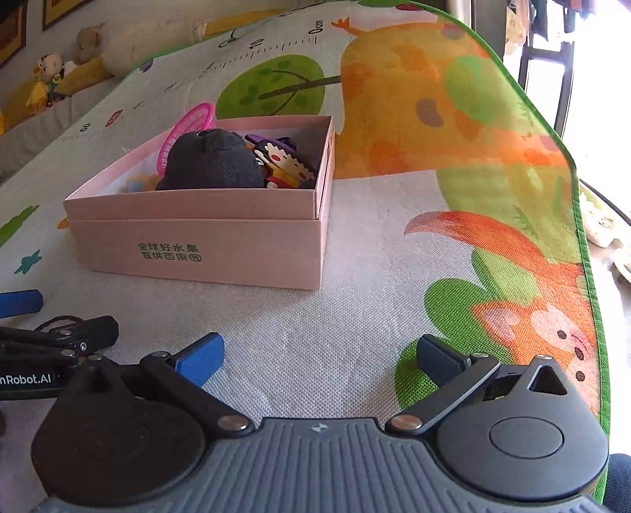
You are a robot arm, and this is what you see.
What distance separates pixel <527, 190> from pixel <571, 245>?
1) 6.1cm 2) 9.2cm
2)

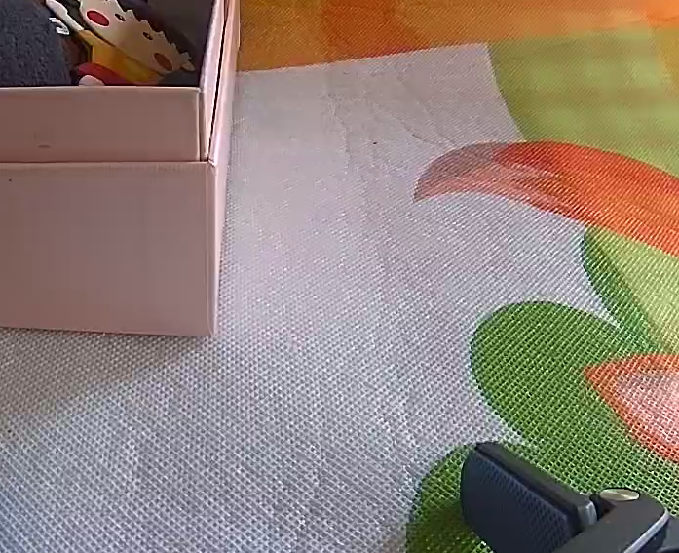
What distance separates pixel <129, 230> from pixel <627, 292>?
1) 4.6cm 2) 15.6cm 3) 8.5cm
2)

